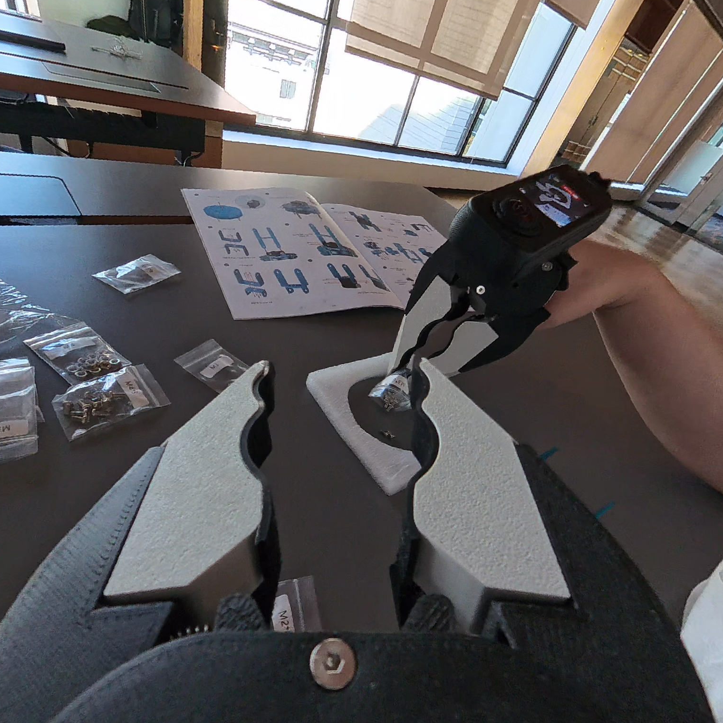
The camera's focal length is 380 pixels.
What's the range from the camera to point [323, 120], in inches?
157in.
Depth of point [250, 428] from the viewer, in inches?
4in.
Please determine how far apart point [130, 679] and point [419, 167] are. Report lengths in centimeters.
528cm.
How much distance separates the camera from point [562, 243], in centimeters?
21cm.
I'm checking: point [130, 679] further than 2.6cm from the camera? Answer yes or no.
Yes.
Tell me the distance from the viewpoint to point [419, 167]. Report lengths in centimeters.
477cm.
